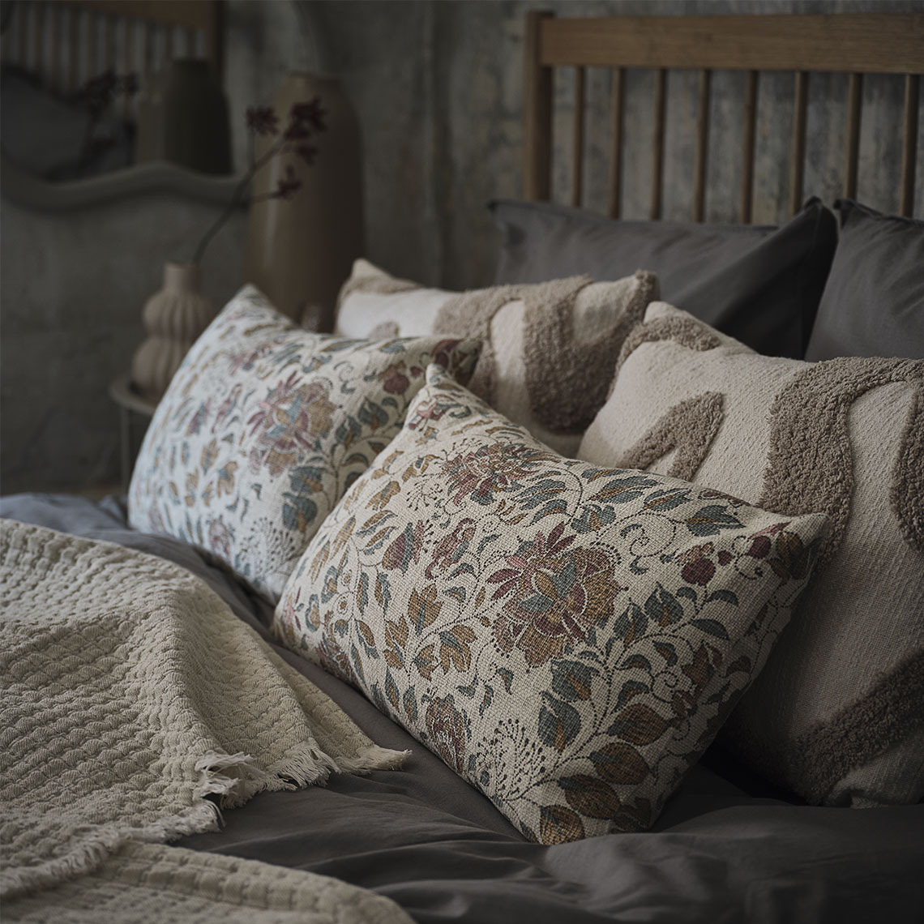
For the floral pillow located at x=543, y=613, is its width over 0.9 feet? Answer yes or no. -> Yes
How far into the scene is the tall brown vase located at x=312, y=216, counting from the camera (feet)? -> It's about 12 feet away.
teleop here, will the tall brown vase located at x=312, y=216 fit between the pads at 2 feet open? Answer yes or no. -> Yes
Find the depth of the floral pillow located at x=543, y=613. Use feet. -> 6 feet or so.
